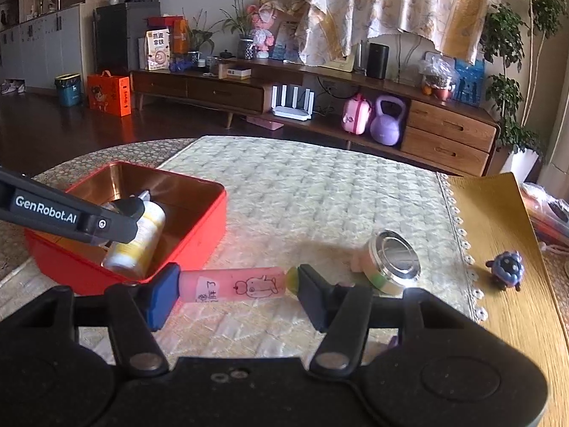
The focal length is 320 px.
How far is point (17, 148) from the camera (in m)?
1.854
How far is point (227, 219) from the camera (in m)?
0.433
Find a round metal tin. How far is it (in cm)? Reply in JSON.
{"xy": [395, 259], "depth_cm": 31.8}
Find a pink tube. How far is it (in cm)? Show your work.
Position in the image: (234, 285)
Opposite edges: (231, 269), (232, 300)
Size in pixels = sqrt((232 - 231)^2 + (300 - 269)^2) = 31 px
True size ≈ 1.4 cm
Depth = focal length * true size / size in pixels = 320 * 1.4 / 31 = 14.5 cm
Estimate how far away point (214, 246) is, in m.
0.375
